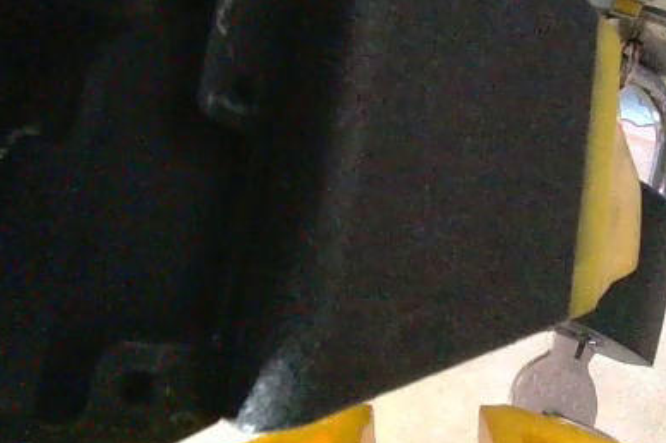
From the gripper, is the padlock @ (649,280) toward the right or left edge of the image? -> right
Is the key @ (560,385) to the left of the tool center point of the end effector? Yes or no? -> no
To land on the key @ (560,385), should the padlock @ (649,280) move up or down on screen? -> down
